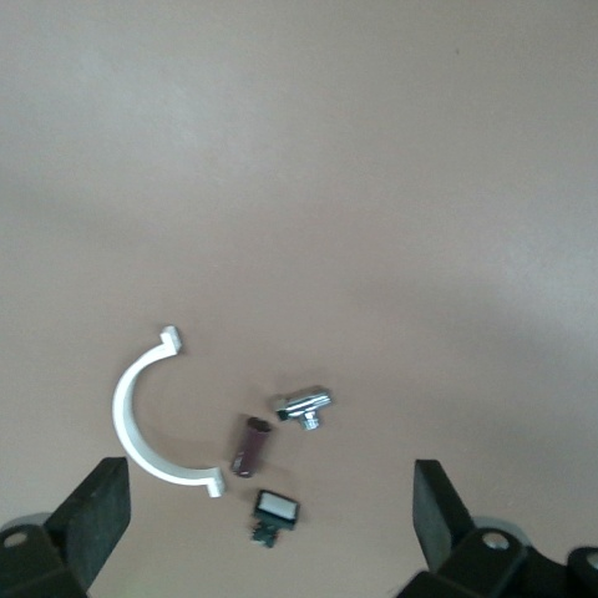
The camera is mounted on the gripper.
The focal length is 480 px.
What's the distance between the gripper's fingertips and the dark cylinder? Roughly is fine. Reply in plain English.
It measures 371 millimetres.
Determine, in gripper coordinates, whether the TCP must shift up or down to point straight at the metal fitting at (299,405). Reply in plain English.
Move down.
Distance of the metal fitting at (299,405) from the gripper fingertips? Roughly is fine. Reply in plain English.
I'd put it at 360 millimetres.
